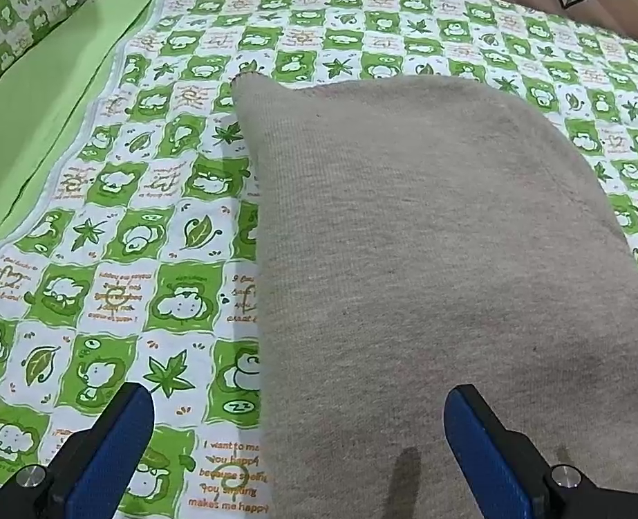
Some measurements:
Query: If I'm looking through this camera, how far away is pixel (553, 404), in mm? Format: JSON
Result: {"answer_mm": 156}
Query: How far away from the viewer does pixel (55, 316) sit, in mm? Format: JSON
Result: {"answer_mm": 220}
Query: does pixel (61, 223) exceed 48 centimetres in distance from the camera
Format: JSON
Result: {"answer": false}
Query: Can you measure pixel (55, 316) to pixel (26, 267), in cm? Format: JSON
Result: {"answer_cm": 4.9}
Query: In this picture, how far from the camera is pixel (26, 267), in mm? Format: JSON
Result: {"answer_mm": 236}
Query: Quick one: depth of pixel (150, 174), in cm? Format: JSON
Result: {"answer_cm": 29.9}
